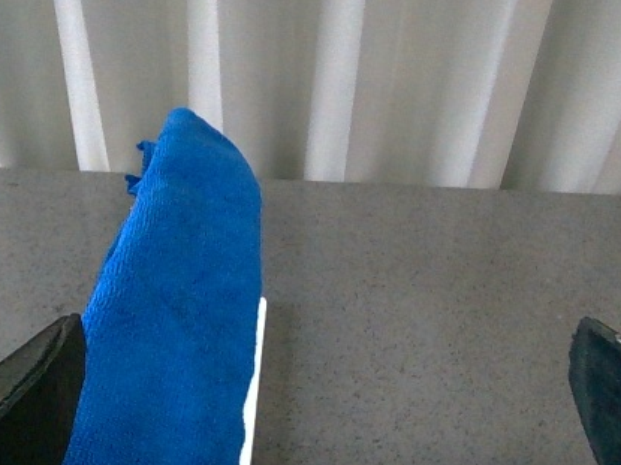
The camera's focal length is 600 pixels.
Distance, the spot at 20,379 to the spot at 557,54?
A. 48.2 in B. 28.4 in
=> B
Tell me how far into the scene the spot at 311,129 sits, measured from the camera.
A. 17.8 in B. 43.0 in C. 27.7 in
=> C
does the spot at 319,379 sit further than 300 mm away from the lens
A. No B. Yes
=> B
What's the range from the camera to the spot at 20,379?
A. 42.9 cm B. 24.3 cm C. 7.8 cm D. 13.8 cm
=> C
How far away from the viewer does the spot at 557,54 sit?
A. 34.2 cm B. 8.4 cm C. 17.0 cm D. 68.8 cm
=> D
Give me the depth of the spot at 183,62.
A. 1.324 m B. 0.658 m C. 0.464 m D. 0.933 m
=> B
